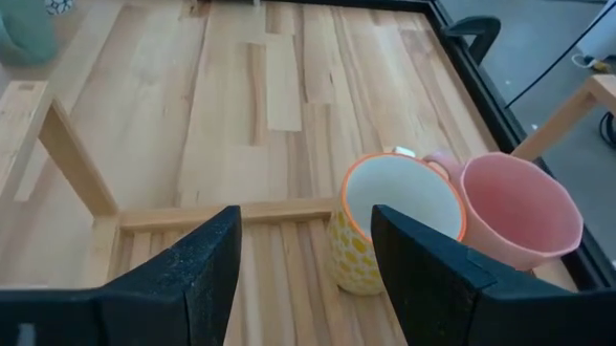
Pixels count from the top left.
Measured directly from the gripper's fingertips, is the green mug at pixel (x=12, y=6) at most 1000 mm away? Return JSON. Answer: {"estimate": true}
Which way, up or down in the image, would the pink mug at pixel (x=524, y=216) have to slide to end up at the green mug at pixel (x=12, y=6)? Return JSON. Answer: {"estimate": "up"}
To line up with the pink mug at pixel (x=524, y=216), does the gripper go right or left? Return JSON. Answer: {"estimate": "right"}
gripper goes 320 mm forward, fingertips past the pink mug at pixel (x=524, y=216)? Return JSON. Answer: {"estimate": true}
